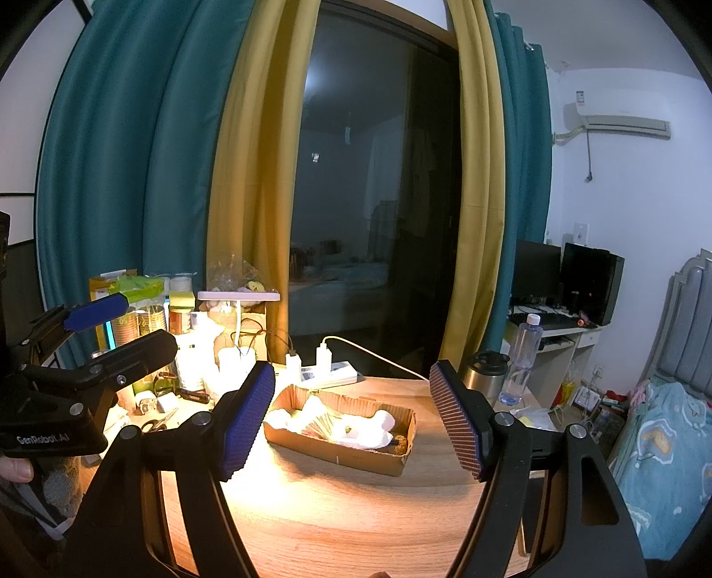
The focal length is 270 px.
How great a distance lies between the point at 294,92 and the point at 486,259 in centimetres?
90.9

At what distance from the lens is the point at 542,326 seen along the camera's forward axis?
1103 millimetres

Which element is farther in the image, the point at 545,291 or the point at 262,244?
the point at 545,291

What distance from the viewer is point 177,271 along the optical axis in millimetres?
711

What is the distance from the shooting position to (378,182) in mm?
1097

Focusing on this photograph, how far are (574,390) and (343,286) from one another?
5.762 feet

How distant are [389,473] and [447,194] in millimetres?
1166

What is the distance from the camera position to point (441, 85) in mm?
1059

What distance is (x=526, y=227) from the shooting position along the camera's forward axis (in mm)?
1345

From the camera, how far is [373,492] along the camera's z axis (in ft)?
1.159

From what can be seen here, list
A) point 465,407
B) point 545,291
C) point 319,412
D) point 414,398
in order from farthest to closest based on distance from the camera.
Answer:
1. point 545,291
2. point 414,398
3. point 319,412
4. point 465,407

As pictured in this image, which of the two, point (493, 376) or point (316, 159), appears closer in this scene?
point (493, 376)

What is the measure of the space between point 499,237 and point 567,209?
122.5 centimetres

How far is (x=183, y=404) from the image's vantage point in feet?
1.608

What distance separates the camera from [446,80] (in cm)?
106.2

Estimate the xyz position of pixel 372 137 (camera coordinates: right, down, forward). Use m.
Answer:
(0.088, -0.653, 1.034)

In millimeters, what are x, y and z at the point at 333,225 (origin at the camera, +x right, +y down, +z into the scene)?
(-74, -257, 1051)

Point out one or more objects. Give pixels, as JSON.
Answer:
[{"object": "water bottle", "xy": [521, 360]}]
